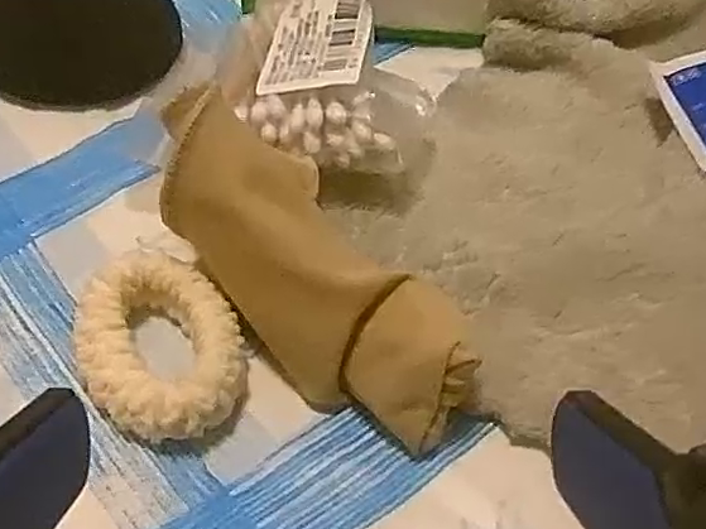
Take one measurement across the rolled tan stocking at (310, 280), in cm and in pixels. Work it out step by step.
Physical span ≈ 9.3 cm
Endpoints: (171, 137), (451, 425)
Apparent span = √((451 - 171)² + (425 - 137)²) = 402 px
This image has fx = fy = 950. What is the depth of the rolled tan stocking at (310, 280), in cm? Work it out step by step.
Distance from the camera = focal length · physical span / apparent span = 950 · 9.3 / 402 = 22.0 cm
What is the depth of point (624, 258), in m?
0.241
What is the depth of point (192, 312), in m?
0.229
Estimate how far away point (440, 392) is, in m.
0.206
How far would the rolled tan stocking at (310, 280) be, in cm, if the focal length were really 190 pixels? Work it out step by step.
Distance from the camera = focal length · physical span / apparent span = 190 · 9.3 / 402 = 4.4 cm
